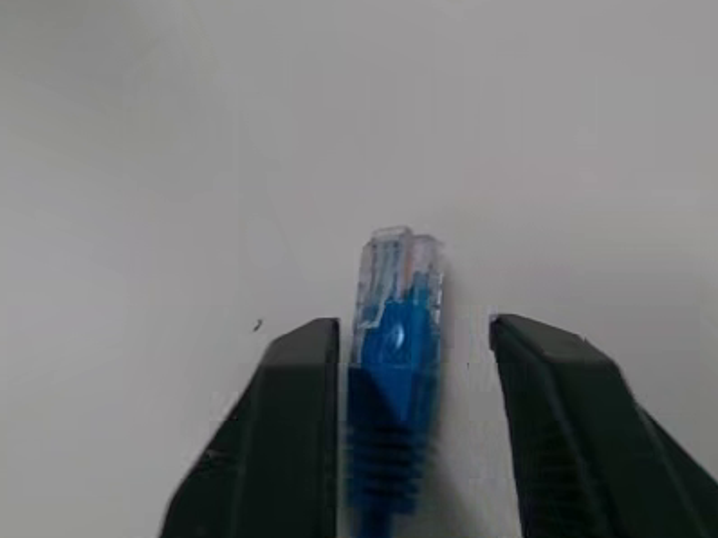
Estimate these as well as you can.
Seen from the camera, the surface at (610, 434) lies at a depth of 2.7 inches.
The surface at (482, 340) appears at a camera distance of 4.5 inches.
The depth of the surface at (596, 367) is 3.0 inches.
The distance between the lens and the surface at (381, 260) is 4.3 inches.
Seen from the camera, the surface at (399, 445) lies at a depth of 3.8 inches.
